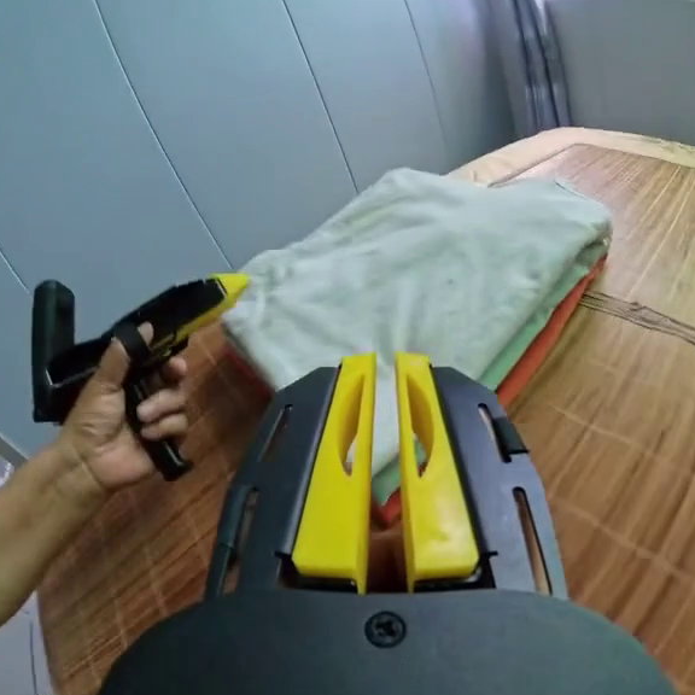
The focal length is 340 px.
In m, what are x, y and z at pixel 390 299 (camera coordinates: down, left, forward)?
(-0.037, -0.032, 0.255)

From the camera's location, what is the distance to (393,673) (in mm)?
35

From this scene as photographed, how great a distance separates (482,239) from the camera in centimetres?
26.4

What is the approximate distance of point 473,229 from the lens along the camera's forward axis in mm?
272

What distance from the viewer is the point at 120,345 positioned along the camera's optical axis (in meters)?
0.195

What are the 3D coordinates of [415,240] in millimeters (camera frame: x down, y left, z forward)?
(-95, -58, 285)

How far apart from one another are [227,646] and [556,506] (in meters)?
0.192

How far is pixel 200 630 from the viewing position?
0.042m

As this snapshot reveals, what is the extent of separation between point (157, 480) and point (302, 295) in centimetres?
23.1

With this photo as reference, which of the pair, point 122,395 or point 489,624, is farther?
point 122,395

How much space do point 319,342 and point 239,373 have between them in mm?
149

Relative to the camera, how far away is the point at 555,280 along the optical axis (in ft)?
0.724

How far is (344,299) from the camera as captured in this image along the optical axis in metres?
0.272

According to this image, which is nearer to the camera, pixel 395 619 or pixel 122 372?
pixel 395 619

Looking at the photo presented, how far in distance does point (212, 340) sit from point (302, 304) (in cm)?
19.8

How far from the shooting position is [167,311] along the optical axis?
0.214 metres

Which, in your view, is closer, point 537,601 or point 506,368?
point 537,601

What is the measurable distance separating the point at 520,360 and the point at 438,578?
0.192m

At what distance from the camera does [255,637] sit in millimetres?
41

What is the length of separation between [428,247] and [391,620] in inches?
10.72

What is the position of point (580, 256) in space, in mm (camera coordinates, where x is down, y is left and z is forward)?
(-82, -194, 236)
